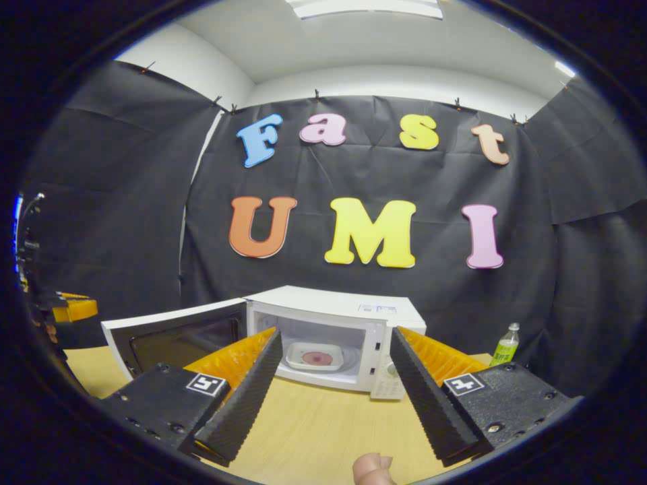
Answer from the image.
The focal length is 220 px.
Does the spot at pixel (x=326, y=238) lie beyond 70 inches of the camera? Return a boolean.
False

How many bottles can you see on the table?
There is one bottle on the table.

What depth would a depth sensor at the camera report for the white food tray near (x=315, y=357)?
~19.3 inches.

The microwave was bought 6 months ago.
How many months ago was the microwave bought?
The microwave was bought 6 months ago.

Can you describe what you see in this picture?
A white microwave with its door open stands on a table between two gripper jaws, with a bottle to the right and colourful letters on a black curtain behind.

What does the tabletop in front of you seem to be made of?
Light-coloured wood

